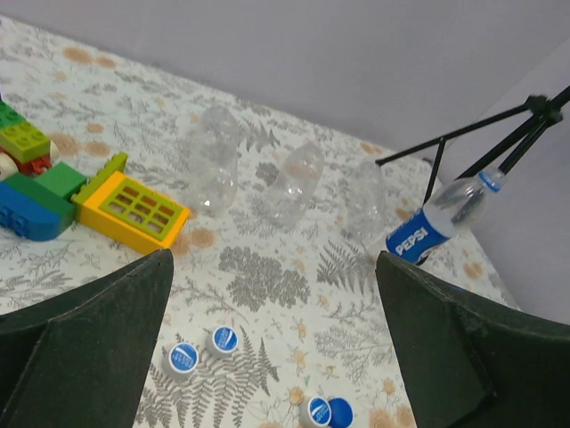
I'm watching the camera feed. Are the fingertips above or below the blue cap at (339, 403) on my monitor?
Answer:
In the image, the fingertips are above the blue cap at (339, 403).
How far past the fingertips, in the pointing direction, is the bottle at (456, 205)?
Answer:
The bottle at (456, 205) is 0.211 meters ahead.
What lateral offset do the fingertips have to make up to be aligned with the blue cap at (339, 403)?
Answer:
Maybe 0.069 meters right.
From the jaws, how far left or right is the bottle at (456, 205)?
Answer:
0.225 meters right.
